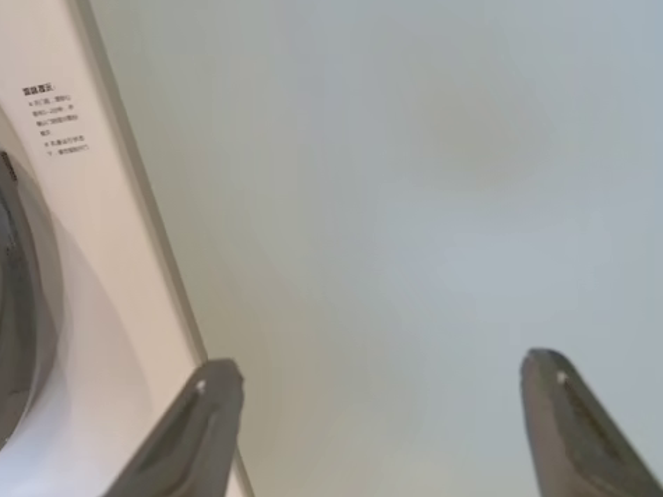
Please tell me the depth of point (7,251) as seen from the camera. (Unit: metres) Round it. approximately 0.46m
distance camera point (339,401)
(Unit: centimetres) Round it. approximately 55cm
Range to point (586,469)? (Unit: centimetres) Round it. approximately 8cm
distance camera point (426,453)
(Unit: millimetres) approximately 565mm
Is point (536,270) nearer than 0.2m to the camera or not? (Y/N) N
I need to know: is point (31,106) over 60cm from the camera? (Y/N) N
